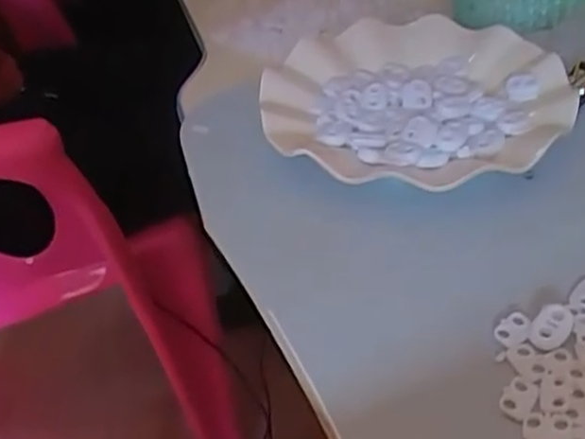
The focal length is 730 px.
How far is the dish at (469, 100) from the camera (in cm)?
43.1
